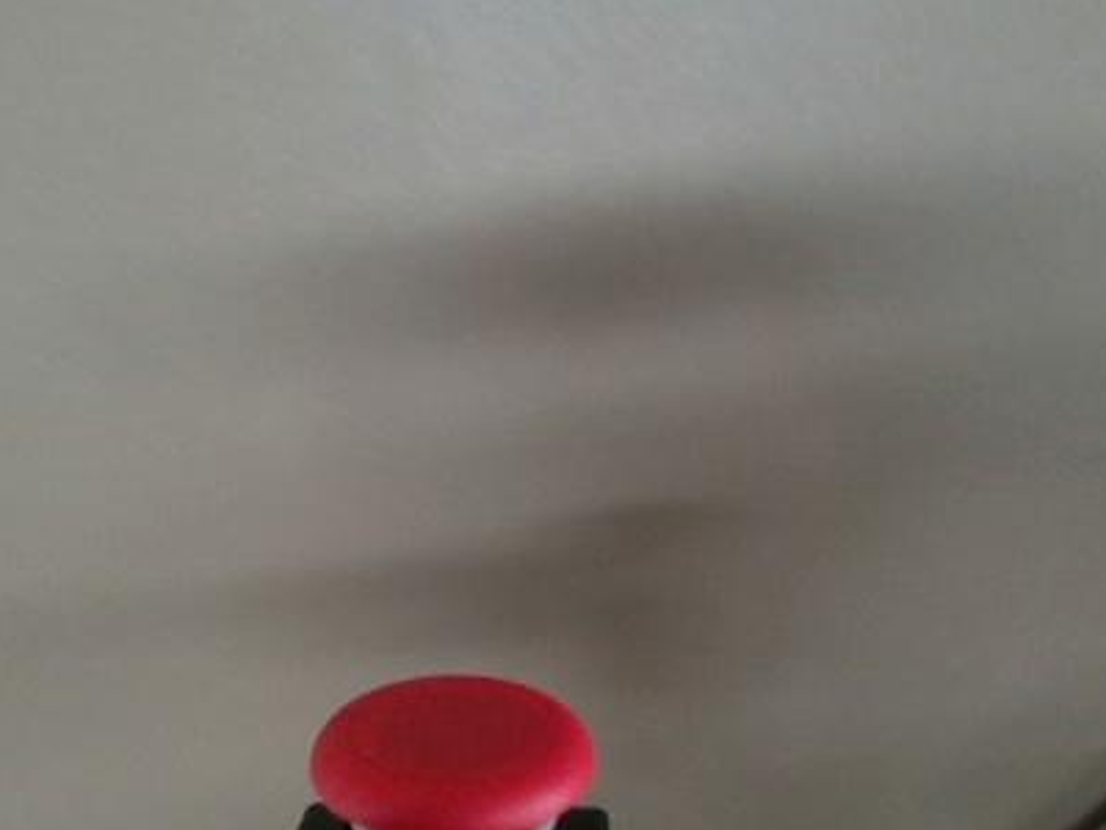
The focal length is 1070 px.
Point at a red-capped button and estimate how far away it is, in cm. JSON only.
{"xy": [454, 770], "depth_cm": 14.0}
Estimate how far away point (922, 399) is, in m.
0.270
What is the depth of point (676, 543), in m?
0.287
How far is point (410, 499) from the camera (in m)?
0.290
